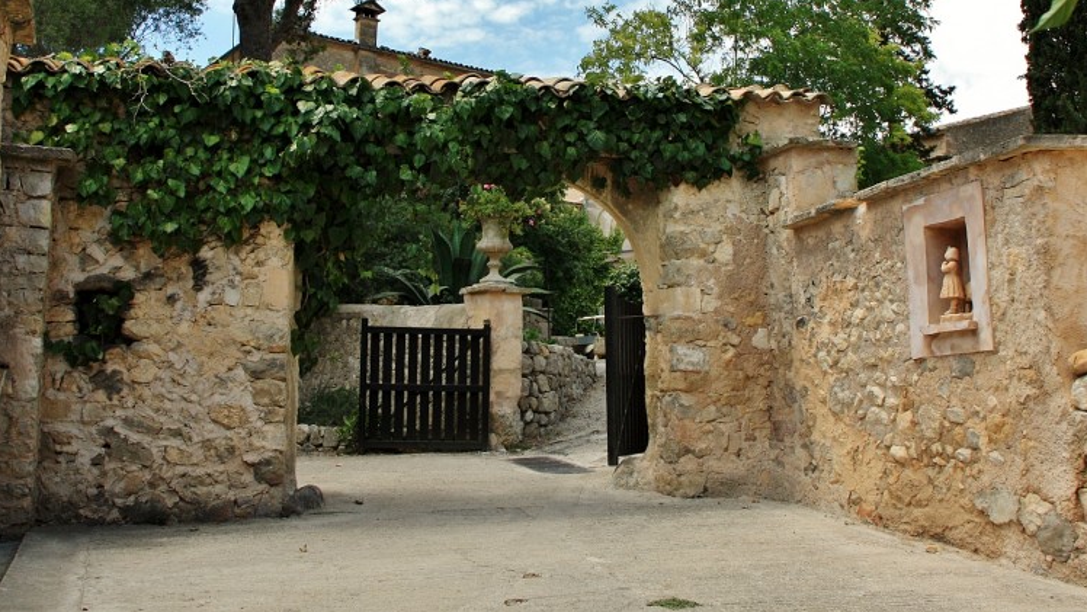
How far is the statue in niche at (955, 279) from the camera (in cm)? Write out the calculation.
Endpoints: (949, 246), (956, 320)
Physical size ≈ 39.9 cm
Size in pixels = sqrt((956 - 949)^2 + (320 - 246)^2) = 74 px
Focal length ≈ 1100 px
Depth = focal length * physical size / size in pixels = 1100 * 39.9 / 74 = 593.1 cm
